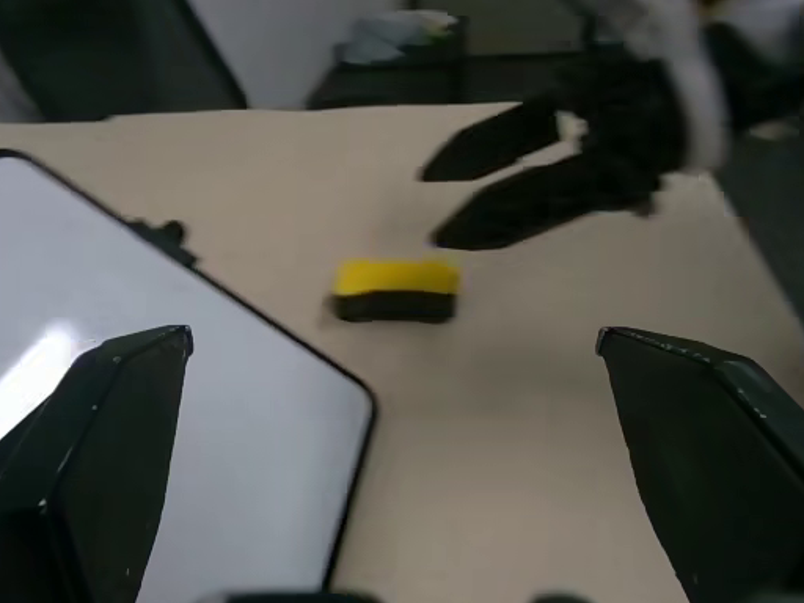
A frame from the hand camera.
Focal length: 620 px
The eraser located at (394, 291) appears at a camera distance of 366 millimetres.
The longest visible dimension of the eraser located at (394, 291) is 73 millimetres.
